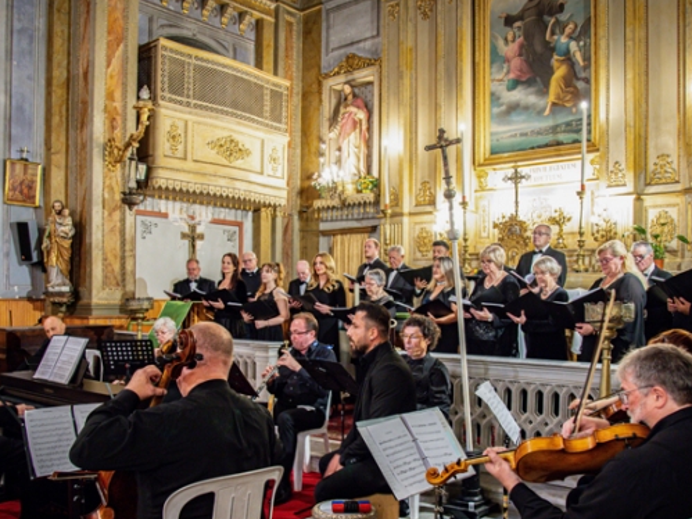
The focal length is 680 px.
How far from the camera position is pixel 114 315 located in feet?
31.2

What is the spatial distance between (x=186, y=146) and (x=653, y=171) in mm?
6604

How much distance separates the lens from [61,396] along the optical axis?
4.53 metres

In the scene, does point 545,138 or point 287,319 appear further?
point 545,138

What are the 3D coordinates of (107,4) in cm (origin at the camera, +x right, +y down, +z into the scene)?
(-344, -367, 989)

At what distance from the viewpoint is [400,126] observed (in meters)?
11.1

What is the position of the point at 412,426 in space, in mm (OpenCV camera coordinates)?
(299, 748, 3045)

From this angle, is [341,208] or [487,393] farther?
[341,208]

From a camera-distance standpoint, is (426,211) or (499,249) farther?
(426,211)

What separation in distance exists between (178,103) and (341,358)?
15.9ft

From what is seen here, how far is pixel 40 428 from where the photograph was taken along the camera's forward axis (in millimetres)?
3628

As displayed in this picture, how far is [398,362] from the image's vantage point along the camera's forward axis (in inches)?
146

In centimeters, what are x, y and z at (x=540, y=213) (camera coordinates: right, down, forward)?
(275, -66, 955)

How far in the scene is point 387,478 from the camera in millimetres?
2989

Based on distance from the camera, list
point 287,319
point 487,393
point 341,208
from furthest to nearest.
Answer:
point 341,208 → point 287,319 → point 487,393

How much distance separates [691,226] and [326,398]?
5449mm

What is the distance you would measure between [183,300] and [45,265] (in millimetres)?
2412

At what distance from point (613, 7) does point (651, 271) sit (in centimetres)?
466

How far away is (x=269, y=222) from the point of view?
492 inches

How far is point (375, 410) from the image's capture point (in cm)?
363

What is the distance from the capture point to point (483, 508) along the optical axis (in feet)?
14.8

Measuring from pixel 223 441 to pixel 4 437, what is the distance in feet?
8.31

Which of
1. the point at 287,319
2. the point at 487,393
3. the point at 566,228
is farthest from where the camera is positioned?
the point at 566,228
